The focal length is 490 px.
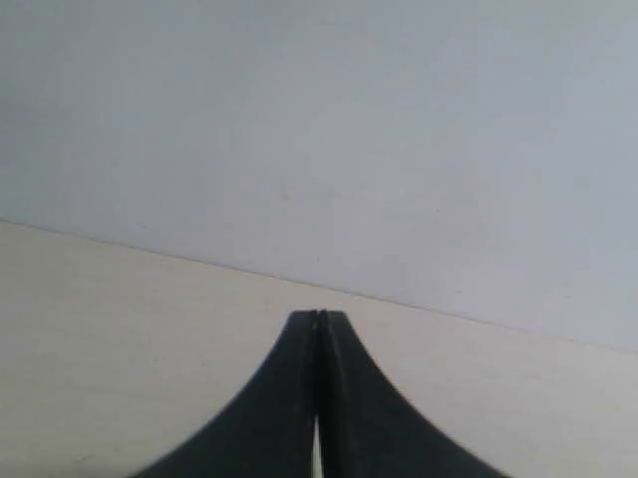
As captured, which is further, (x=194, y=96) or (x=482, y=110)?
(x=482, y=110)

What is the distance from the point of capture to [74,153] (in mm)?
606

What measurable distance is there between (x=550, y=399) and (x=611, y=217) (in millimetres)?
307

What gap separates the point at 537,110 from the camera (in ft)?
2.229

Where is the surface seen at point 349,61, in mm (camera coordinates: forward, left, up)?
(614, -40, 195)

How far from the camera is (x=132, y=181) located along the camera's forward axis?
24.81 inches

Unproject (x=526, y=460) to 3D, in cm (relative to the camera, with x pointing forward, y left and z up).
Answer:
(51.0, -21.5, -25.1)

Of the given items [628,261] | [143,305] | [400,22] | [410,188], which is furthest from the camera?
[628,261]

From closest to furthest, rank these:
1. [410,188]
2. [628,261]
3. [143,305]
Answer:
[143,305], [410,188], [628,261]

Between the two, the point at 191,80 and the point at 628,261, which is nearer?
the point at 191,80

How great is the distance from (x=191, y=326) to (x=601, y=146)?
2.023 feet

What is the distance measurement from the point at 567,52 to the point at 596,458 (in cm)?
49.8

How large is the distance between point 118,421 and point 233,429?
0.375 m

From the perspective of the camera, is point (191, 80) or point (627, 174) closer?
point (191, 80)

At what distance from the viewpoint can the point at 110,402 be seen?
40.5cm

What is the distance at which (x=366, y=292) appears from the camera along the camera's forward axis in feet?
2.457

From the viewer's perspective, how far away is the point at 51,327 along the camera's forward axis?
466 mm

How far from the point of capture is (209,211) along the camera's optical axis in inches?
26.06

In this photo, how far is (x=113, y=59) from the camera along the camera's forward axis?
22.53 inches

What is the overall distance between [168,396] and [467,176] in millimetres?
486

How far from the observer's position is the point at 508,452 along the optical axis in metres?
0.512

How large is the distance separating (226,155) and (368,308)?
30.2cm

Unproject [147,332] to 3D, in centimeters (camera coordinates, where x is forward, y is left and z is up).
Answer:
(50.5, 17.4, -11.8)
